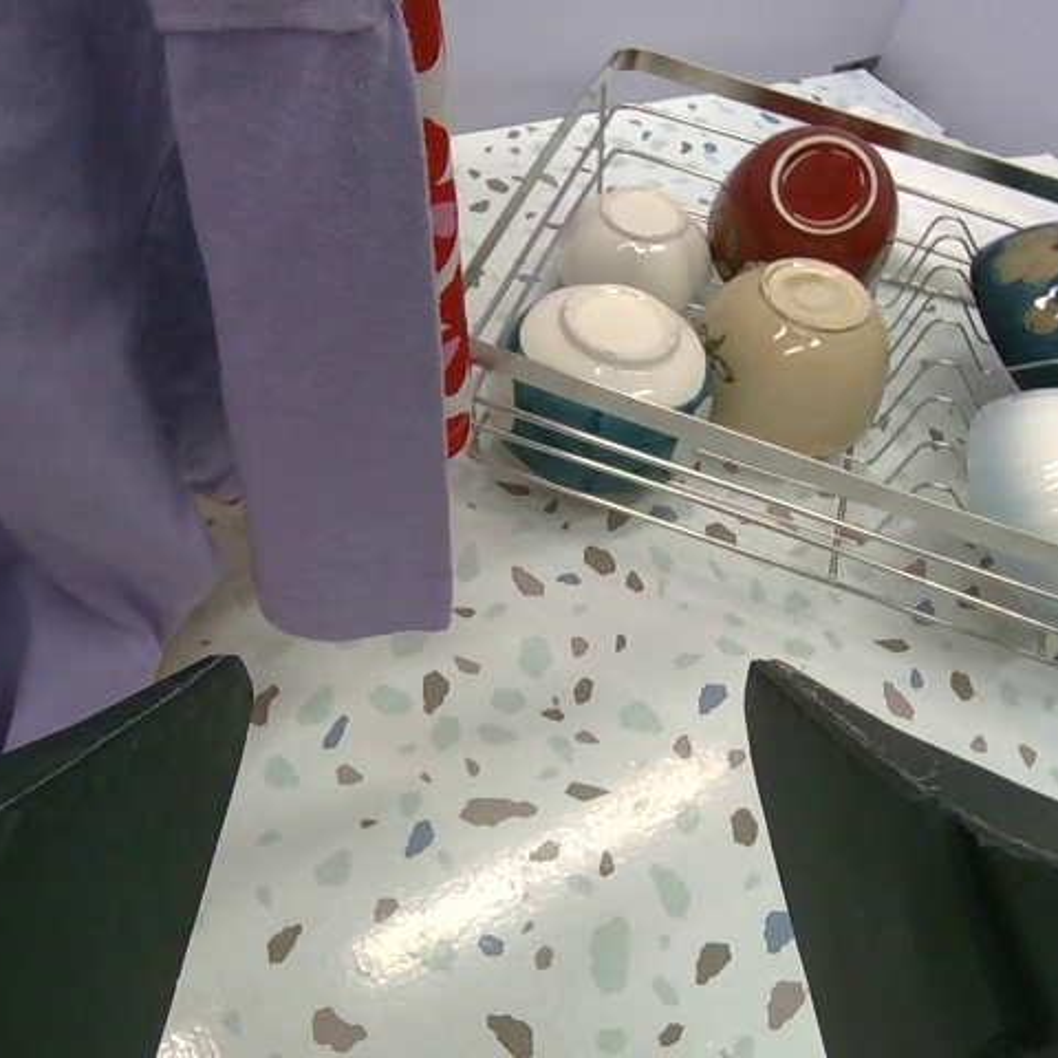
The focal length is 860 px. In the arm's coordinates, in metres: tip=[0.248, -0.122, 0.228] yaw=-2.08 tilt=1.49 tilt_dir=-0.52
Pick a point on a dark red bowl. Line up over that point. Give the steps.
Dark red bowl: at (810, 192)
Going straight down, the gripper lands at: (442, 953)
Offset right in the picture ≈ 0.181 m
Offset up in the picture ≈ 0.380 m
Picture right, in the arm's axes = (cos(yaw), sin(yaw)) = (cos(-2.08), sin(-2.08)) = (-0.487, -0.873)
Picture up, in the arm's axes = (-sin(yaw), cos(yaw)) = (0.873, -0.487)
Move = offset right × picture right + offset up × picture up = 0.181 × (-0.487, -0.873) + 0.380 × (0.873, -0.487) = (0.244, -0.343) m
Target = tip + move = (0.248, -0.122) + (0.244, -0.343) = (0.492, -0.465) m
Length of the move = √(0.244² + (-0.343)²) = 0.421 m
Lined up before moving (within 0.02 m)? 0.421 ≥ 0.02, so no
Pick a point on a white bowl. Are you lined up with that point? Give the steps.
White bowl: at (629, 236)
Going straight down, the gripper lands at: (442, 953)
Offset right in the picture ≈ 0.084 m
Offset up in the picture ≈ 0.378 m
Picture right, in the arm's axes = (cos(yaw), sin(yaw)) = (cos(-2.08), sin(-2.08)) = (-0.487, -0.873)
Picture up, in the arm's axes = (-sin(yaw), cos(yaw)) = (0.873, -0.487)
Move = offset right × picture right + offset up × picture up = 0.084 × (-0.487, -0.873) + 0.378 × (0.873, -0.487) = (0.289, -0.257) m
Target = tip + move = (0.248, -0.122) + (0.289, -0.257) = (0.537, -0.379) m
Length of the move = √(0.289² + (-0.257)²) = 0.387 m
Lined up (within 0.02 m)? 0.387 ≥ 0.02, so no
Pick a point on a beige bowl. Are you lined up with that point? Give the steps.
Beige bowl: at (790, 331)
Going straight down, the gripper lands at: (442, 953)
Offset right in the picture ≈ 0.156 m
Offset up in the picture ≈ 0.280 m
Picture right, in the arm's axes = (cos(yaw), sin(yaw)) = (cos(-2.08), sin(-2.08)) = (-0.487, -0.873)
Picture up, in the arm's axes = (-sin(yaw), cos(yaw)) = (0.873, -0.487)
Move = offset right × picture right + offset up × picture up = 0.156 × (-0.487, -0.873) + 0.280 × (0.873, -0.487) = (0.168, -0.273) m
Target = tip + move = (0.248, -0.122) + (0.168, -0.273) = (0.416, -0.395) m
Length of the move = √(0.168² + (-0.273)²) = 0.321 m
Lined up (within 0.02 m)? 0.321 ≥ 0.02, so no
